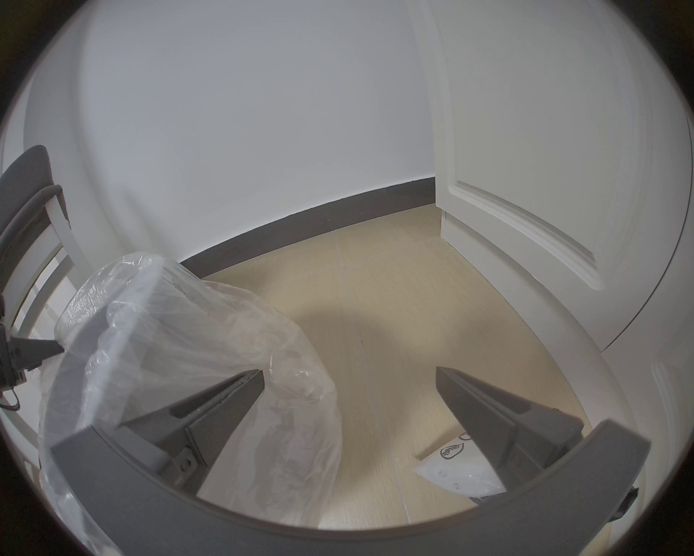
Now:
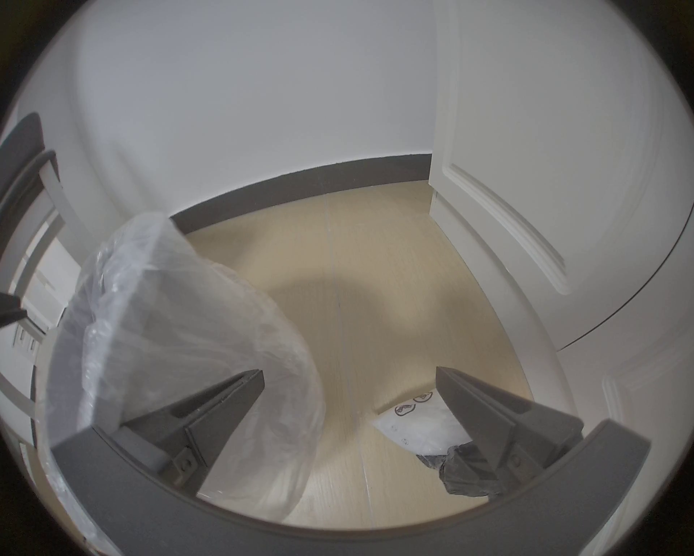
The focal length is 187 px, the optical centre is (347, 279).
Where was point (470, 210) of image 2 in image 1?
[484, 224]
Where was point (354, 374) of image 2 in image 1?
[387, 417]
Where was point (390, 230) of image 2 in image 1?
[404, 258]
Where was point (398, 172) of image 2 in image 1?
[403, 200]
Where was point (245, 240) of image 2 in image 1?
[257, 282]
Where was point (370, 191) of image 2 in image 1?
[378, 222]
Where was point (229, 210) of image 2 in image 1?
[240, 254]
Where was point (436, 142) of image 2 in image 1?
[437, 162]
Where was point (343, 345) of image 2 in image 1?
[372, 385]
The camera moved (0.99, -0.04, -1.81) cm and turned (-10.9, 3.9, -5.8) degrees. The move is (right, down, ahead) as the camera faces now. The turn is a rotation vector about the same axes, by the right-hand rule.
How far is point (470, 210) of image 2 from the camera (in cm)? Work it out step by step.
Same point in image 1: (484, 224)
Lens distortion: too large to triangulate
Estimated depth ≈ 27.0 cm
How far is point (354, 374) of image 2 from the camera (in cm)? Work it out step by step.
Same point in image 1: (387, 417)
Lens distortion: too large to triangulate
Estimated depth ≈ 24.8 cm
